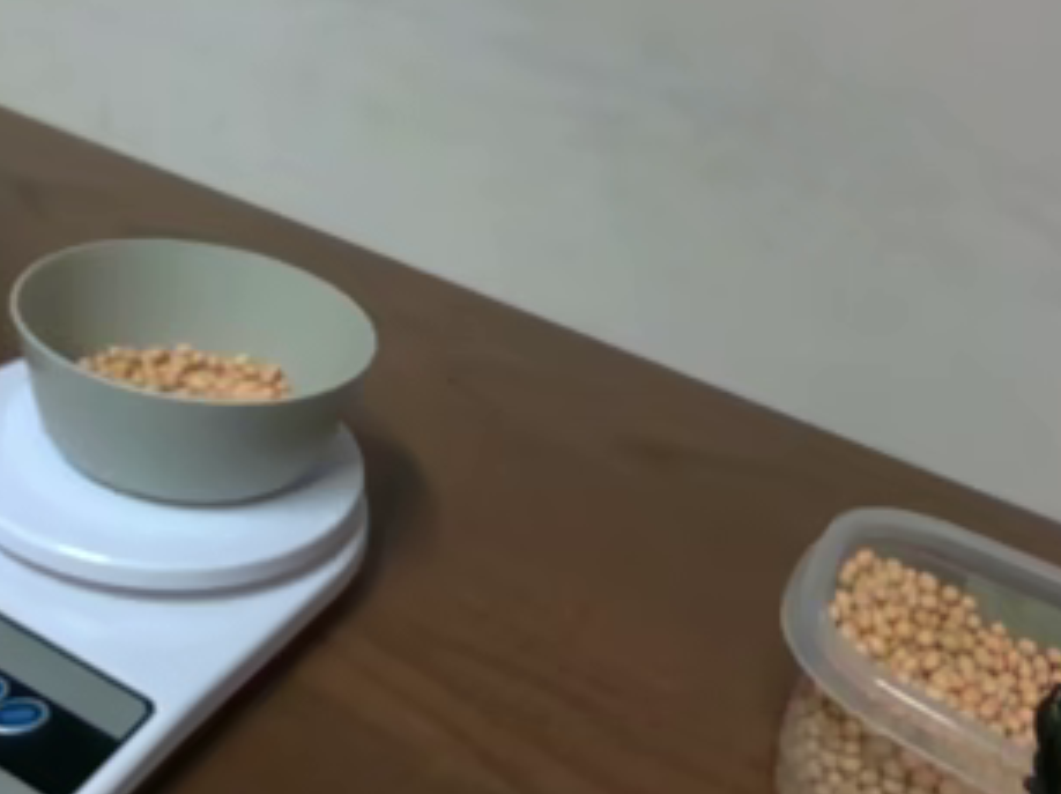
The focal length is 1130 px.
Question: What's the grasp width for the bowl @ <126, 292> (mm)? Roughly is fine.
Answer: 112

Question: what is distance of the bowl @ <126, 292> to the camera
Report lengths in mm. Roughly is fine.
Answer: 417

